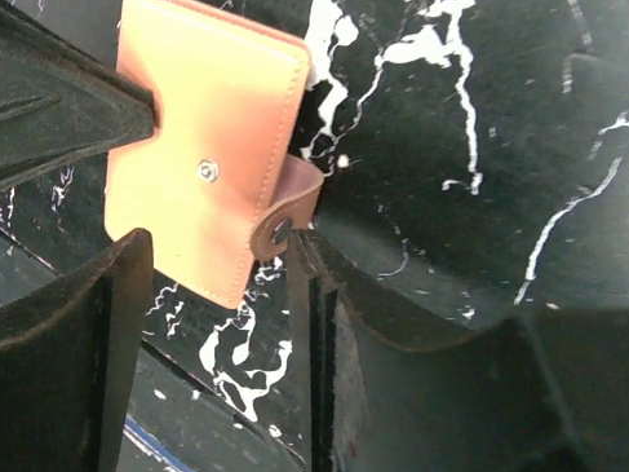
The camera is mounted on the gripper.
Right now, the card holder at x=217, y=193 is 4 cm from the gripper tips.
